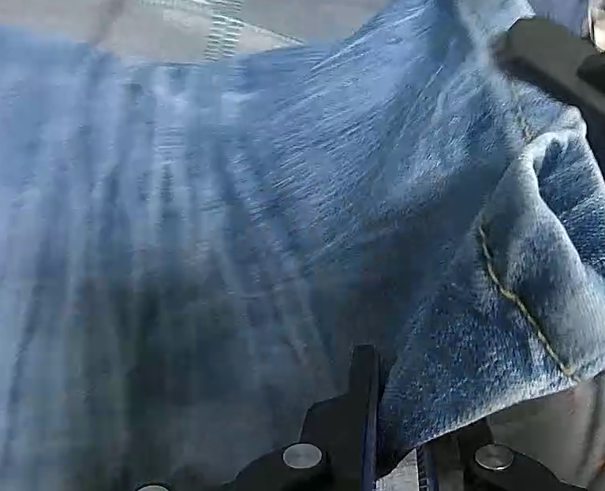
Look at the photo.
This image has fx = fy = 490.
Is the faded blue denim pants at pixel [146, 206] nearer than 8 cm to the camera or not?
Nope
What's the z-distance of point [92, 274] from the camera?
17.9 cm
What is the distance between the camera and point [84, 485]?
14.4 cm
